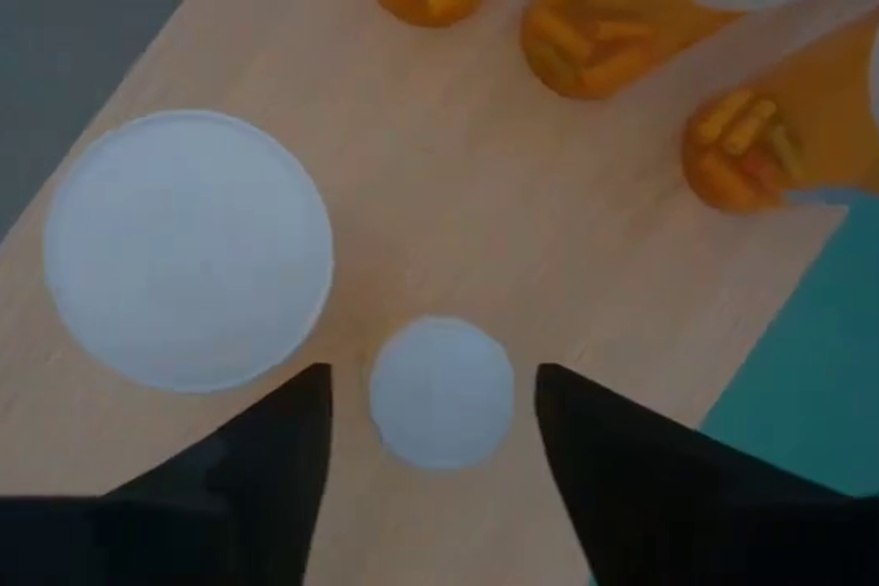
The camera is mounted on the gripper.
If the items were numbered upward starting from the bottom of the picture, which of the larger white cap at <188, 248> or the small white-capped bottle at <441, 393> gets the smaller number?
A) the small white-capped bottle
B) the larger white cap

A) the small white-capped bottle

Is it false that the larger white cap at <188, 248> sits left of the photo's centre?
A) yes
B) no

B) no

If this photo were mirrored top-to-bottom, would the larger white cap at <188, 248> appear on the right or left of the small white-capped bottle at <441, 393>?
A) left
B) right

A) left

